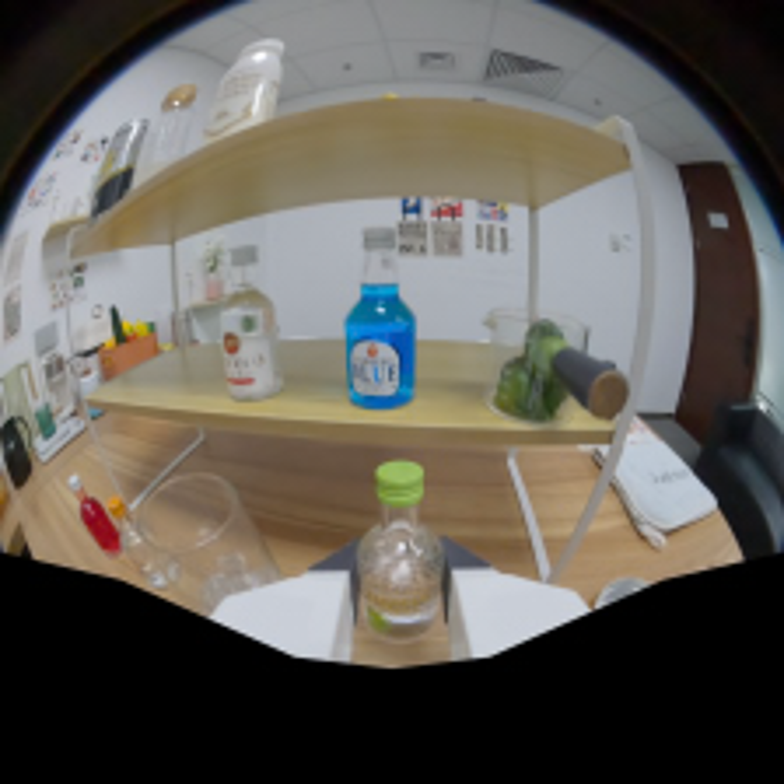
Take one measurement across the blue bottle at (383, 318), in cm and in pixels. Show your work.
Real size ~ 3.3 cm
Opposite edges: (348, 318), (411, 318)
Size in pixels = 411 - 348 = 63 px
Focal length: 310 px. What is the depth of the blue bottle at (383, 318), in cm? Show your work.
Depth = focal length * real size / size in pixels = 310 * 3.3 / 63 = 16.2 cm
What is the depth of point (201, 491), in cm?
14.4
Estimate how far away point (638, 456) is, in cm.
32.6
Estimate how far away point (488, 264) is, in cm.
173.9
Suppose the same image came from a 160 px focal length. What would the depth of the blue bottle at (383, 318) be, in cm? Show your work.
Depth = focal length * real size / size in pixels = 160 * 3.3 / 63 = 8.4 cm
